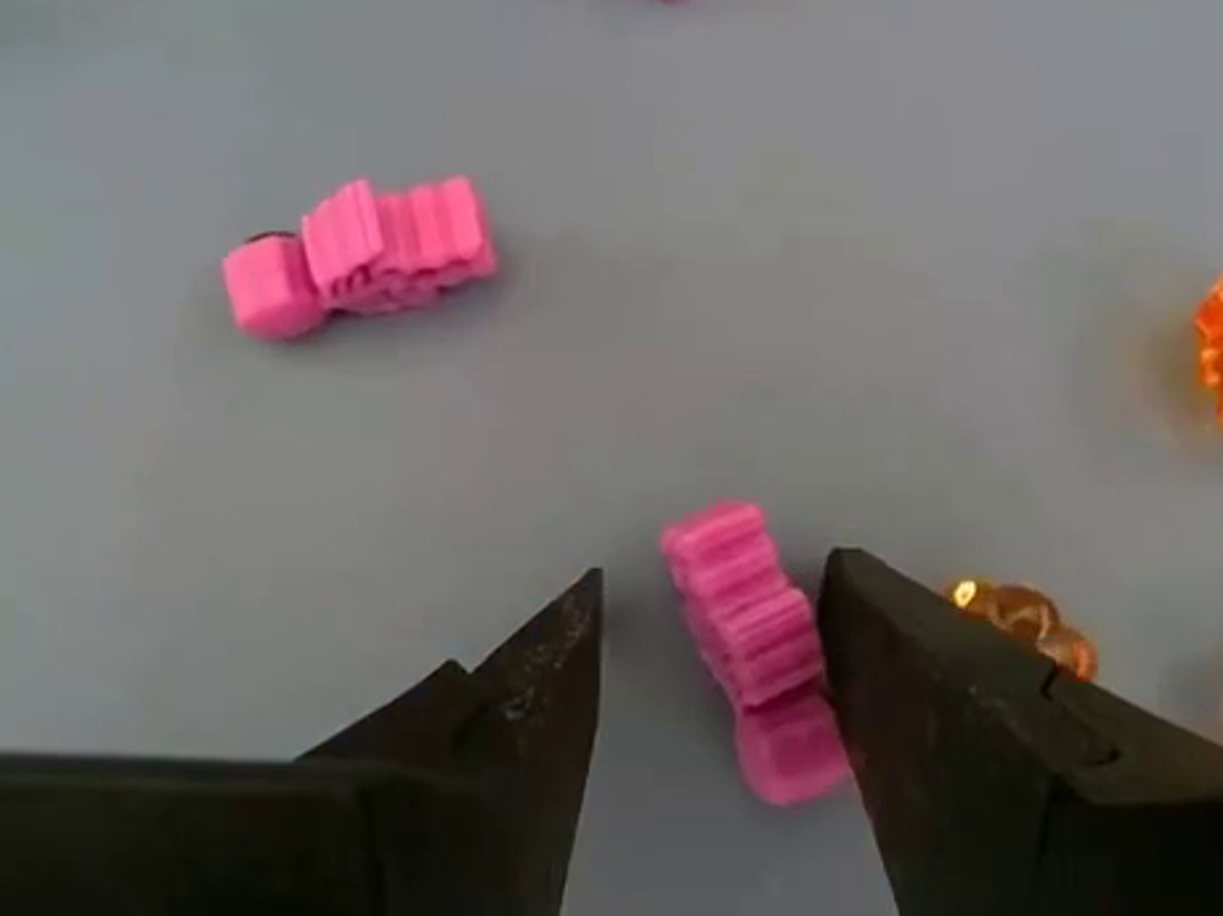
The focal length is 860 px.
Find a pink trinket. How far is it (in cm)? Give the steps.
Pixel: (754, 646)
Edges: (709, 507), (817, 795)
Span in the image = √((817 - 709)² + (795 - 507)²) = 308 px
Physical span ≈ 3.5 cm
Distance from the camera = focal length × physical span / span in the image = 860 × 3.5 / 308 = 9.8 cm
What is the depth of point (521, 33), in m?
0.12
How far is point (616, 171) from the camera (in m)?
0.12
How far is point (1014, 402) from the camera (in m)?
0.11
